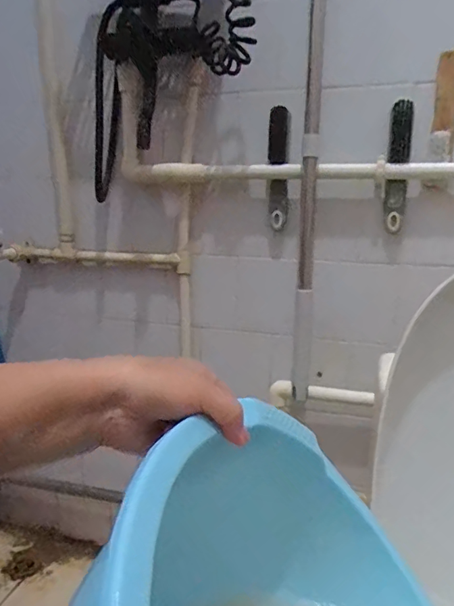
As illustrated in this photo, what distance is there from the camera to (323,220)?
826 millimetres

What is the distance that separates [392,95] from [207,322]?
0.536 m

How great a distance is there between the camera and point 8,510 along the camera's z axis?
117.4 centimetres

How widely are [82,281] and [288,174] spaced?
0.494 m

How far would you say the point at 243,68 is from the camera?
0.768 meters

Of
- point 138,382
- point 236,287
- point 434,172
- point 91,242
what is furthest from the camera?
point 91,242

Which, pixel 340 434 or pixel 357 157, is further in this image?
pixel 340 434

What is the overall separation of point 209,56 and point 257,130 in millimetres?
150

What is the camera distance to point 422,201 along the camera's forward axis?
796mm

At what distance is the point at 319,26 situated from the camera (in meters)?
0.768

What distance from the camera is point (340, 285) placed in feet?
2.748

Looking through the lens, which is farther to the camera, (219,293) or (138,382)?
(219,293)

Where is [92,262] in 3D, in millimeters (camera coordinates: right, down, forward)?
(-280, -84, 980)

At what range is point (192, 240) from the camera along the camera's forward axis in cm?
93.8

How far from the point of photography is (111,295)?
3.308 feet

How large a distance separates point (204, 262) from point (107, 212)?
0.803 feet

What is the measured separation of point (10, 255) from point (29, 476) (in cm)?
53.6

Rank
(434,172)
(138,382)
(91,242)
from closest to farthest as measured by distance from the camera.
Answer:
(138,382) → (434,172) → (91,242)

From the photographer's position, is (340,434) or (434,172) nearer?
(434,172)

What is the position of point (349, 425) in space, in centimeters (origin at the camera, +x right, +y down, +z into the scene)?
(23.4, 23.4, 89.6)

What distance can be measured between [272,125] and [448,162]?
302mm

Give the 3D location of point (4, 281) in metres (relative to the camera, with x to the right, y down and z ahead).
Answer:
(-0.488, -0.047, 1.028)

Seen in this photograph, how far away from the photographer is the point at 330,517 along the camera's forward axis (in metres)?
0.423
